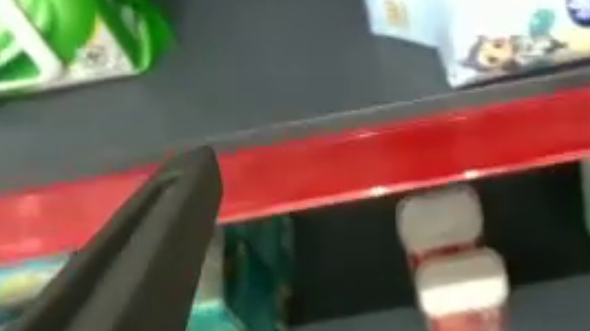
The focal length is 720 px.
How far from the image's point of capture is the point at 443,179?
0.39 meters

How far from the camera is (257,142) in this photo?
0.39 m

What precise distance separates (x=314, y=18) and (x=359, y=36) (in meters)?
0.03

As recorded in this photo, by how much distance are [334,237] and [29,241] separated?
414mm

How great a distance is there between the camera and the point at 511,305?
0.70m

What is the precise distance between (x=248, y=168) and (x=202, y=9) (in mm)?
124

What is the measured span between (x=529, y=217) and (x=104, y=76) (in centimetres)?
49.4

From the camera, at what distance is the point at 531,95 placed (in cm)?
35.6

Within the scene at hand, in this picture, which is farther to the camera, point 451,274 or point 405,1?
point 451,274

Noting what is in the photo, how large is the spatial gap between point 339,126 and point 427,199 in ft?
1.15

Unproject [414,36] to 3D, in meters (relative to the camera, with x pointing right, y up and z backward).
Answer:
(0.067, 0.071, -0.396)

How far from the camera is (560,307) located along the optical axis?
687 mm

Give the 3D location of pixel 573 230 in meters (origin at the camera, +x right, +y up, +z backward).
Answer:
(0.301, -0.070, -0.740)

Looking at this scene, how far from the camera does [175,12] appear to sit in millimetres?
472

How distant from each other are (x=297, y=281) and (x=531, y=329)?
0.817ft

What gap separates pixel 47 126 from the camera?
17.07 inches

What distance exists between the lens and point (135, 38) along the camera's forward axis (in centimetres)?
43.9

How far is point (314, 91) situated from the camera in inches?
15.64

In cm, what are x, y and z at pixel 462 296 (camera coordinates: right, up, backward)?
(15.5, -12.1, -64.6)
